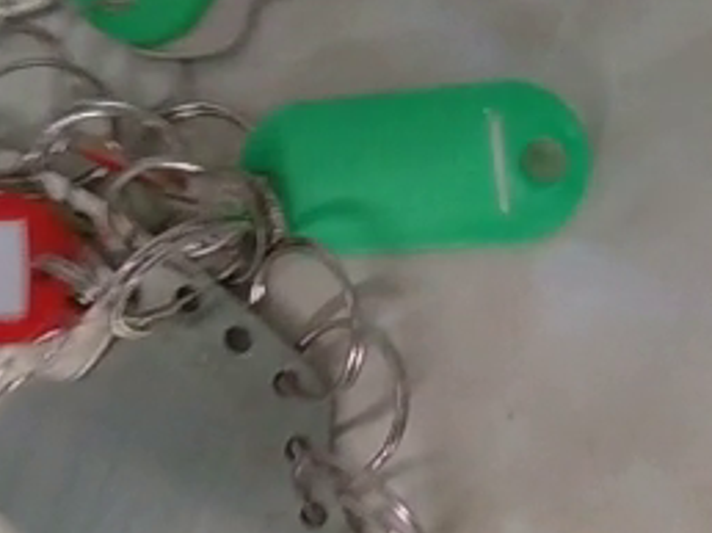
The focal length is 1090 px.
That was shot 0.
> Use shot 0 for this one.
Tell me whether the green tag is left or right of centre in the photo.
right
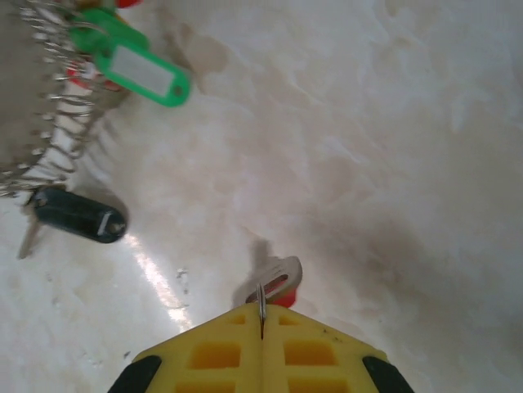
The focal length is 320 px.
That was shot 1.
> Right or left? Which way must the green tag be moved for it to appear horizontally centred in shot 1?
right
